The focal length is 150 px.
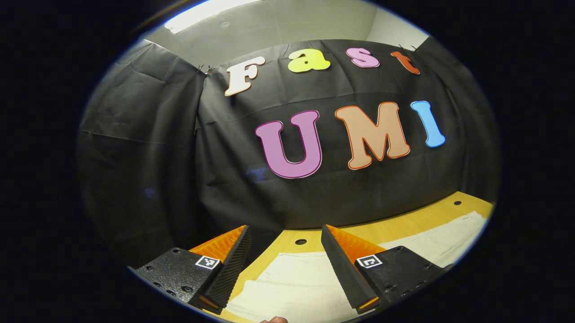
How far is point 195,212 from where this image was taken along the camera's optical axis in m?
0.670

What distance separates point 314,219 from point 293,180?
256mm

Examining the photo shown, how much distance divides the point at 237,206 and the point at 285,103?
2.133 ft

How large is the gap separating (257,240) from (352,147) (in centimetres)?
76.3

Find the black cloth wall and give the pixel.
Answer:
(157,156)

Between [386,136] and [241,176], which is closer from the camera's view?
[386,136]

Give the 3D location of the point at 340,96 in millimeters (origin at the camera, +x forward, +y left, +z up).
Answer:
(539, -242, 343)

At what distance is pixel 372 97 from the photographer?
50.5 centimetres

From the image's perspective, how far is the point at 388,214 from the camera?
55.3 cm

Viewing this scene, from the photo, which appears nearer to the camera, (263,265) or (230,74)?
(263,265)

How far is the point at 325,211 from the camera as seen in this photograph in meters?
0.635

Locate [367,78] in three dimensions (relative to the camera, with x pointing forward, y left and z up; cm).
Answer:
(49.5, -39.8, 48.1)

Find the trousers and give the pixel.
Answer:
(292, 282)

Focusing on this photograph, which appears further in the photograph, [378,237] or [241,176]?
[241,176]

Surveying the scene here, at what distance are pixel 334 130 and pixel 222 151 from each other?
58.0cm

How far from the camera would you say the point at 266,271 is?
0.383 meters

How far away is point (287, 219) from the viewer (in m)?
0.698

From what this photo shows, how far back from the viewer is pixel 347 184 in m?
0.587

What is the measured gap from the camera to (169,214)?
1.651ft
